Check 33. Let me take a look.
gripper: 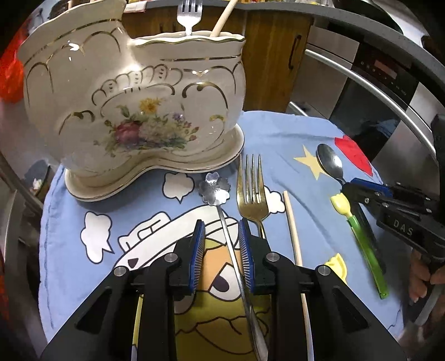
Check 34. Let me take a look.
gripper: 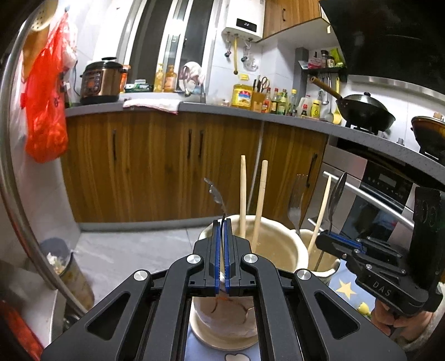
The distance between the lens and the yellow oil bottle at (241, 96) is 123 cm.
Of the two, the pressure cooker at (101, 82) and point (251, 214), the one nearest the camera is the pressure cooker at (101, 82).
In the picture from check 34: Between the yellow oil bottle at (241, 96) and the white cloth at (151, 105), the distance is 79 cm.
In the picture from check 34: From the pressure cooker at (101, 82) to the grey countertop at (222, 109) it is 71 cm.
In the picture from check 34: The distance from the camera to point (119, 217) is 90 cm.
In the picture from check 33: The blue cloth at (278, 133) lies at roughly 20 cm from the camera.
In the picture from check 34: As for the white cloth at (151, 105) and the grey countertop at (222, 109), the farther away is the grey countertop.
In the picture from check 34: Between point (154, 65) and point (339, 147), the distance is 152 cm.
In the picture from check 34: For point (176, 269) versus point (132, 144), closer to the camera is point (176, 269).
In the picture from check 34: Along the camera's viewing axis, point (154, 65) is 115 cm out.
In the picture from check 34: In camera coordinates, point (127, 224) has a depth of 95 cm.
